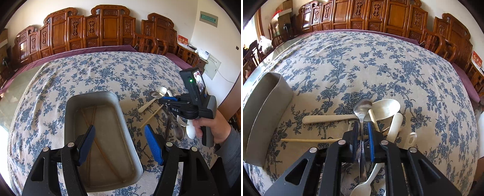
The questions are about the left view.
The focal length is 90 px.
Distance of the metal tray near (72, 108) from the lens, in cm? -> 21
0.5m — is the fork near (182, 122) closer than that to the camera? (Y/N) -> Y.
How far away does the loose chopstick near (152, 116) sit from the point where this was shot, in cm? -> 26
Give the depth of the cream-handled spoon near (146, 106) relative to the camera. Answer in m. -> 0.27
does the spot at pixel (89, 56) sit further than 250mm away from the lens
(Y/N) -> Y.
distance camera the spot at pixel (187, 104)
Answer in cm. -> 18
